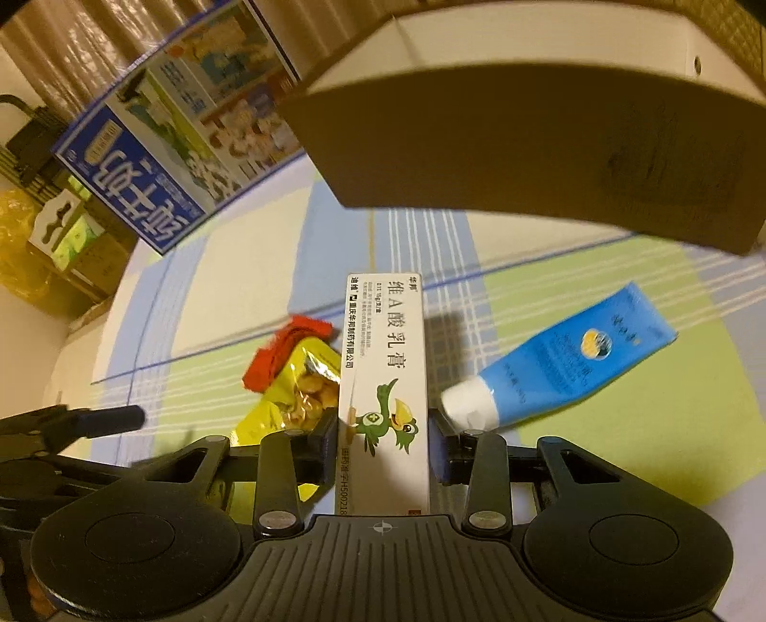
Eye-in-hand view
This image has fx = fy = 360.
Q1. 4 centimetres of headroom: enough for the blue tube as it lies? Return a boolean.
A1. True

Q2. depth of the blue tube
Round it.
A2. 17 centimetres.

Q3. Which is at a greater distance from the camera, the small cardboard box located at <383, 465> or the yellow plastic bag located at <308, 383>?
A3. The yellow plastic bag.

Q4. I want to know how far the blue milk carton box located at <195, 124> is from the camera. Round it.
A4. 31 centimetres.

